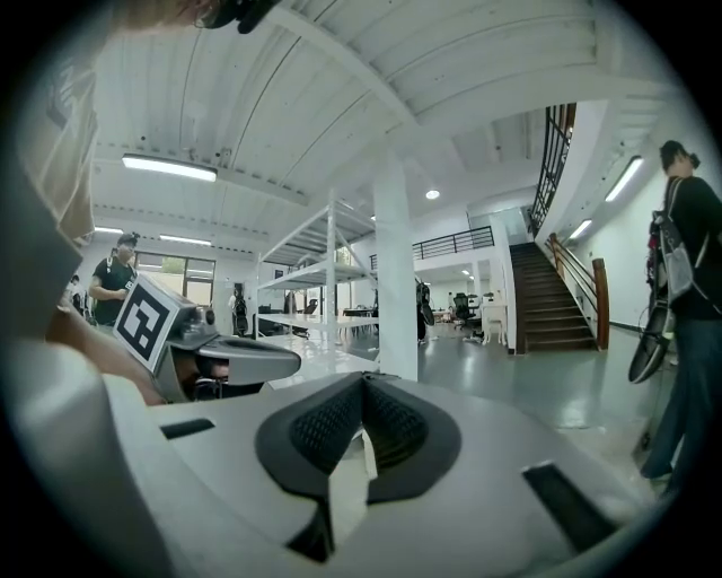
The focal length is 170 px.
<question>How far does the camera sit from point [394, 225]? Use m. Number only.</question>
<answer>1.34</answer>
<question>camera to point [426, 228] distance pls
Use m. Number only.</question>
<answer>7.05</answer>
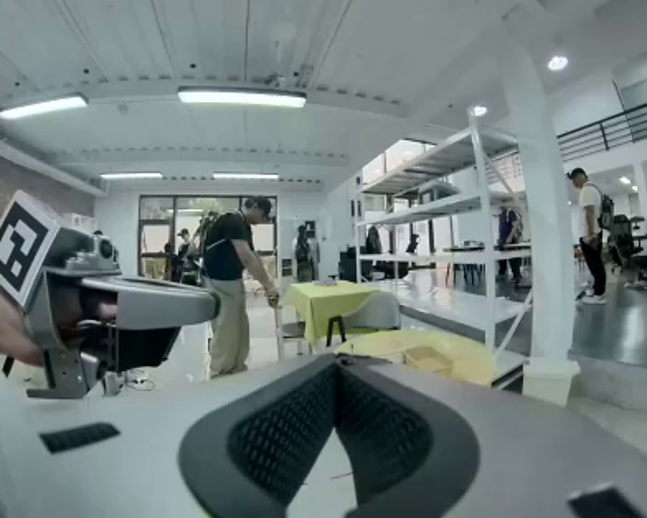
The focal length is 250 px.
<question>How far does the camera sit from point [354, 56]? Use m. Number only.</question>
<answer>1.86</answer>
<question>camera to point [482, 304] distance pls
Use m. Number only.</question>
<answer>1.85</answer>
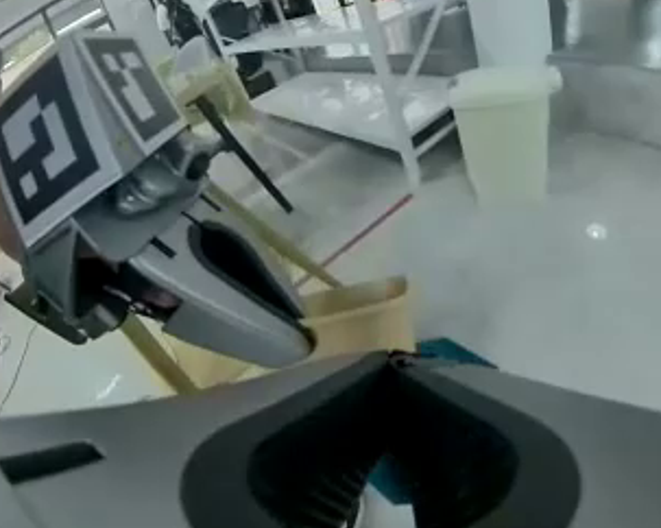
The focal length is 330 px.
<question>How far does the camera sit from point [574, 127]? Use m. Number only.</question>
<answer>1.05</answer>
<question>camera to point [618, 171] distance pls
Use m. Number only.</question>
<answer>0.83</answer>
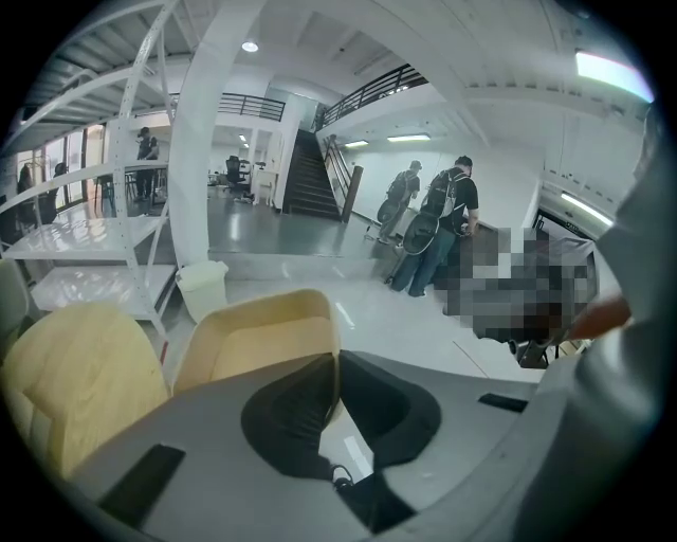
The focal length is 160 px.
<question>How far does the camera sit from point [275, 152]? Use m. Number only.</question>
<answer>3.35</answer>
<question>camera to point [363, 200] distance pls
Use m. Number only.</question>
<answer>4.94</answer>
